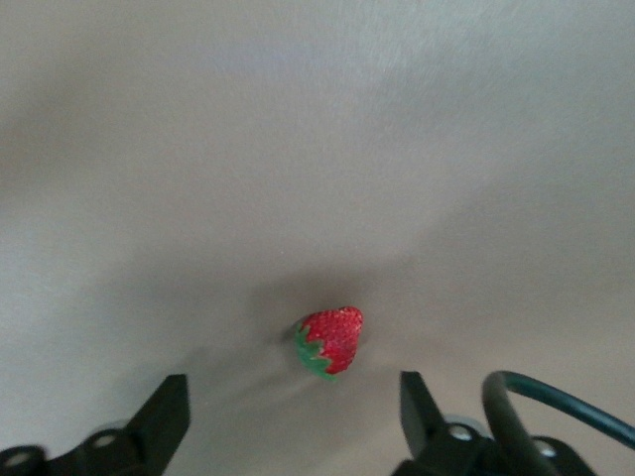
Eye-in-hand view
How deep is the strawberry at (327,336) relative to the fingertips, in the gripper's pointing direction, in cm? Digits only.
2.3
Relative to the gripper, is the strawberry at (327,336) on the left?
no
